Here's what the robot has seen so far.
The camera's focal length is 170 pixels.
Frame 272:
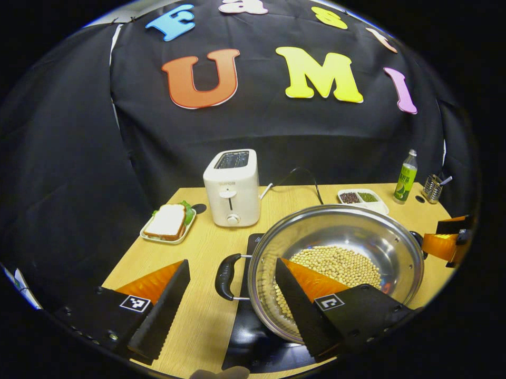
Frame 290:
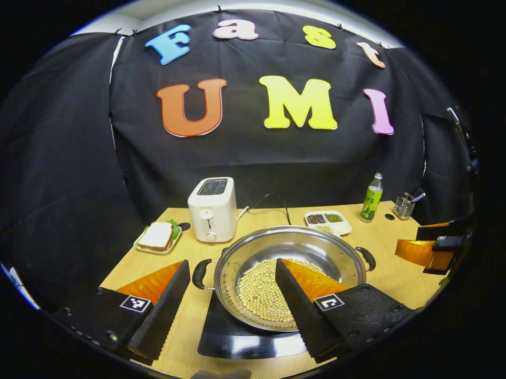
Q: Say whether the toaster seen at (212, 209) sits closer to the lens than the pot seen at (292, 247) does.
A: nope
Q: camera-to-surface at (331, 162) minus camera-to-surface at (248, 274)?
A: 41.7 centimetres
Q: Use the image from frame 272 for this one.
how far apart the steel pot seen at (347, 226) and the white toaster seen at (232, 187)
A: 24.5 centimetres
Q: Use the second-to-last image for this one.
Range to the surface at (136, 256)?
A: 30.1 centimetres
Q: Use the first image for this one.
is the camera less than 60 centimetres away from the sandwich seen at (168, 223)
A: yep
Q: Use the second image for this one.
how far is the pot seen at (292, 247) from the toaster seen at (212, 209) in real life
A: 22.9 centimetres
